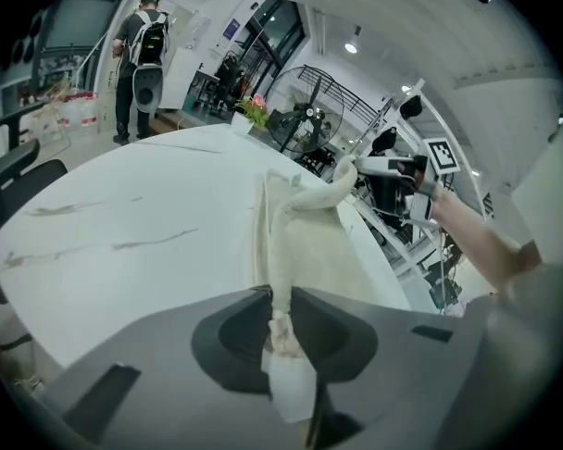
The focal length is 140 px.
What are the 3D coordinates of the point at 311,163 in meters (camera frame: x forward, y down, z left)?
(2.712, -1.273, -0.625)

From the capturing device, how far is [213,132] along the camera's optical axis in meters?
0.335

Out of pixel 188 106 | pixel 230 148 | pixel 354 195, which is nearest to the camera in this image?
pixel 230 148

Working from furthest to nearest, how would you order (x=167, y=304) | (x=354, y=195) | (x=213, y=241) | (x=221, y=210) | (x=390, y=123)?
(x=390, y=123)
(x=354, y=195)
(x=221, y=210)
(x=213, y=241)
(x=167, y=304)

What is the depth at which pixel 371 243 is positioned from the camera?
43.6 centimetres

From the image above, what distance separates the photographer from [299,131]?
47.44 inches

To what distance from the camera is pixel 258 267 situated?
0.141 m

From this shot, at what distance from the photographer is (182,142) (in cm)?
21.9

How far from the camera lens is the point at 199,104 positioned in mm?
2247

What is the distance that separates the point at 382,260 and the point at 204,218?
0.492 metres

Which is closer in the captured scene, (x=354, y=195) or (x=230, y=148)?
(x=230, y=148)

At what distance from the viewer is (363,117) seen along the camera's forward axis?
4894 mm

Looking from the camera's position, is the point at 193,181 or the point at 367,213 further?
the point at 367,213

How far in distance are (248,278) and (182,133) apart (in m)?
0.341

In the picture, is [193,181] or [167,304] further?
[193,181]

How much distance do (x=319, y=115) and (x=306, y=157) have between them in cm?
179.2

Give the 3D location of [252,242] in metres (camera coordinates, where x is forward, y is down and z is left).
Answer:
(0.161, 0.020, 0.034)

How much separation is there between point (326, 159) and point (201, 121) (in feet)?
7.736

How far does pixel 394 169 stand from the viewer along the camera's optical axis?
18.4cm

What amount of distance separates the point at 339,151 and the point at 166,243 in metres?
2.671

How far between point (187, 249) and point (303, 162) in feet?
9.834

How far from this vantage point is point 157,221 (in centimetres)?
10.8

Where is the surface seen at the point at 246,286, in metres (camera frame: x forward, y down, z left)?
(0.121, 0.057, 0.032)
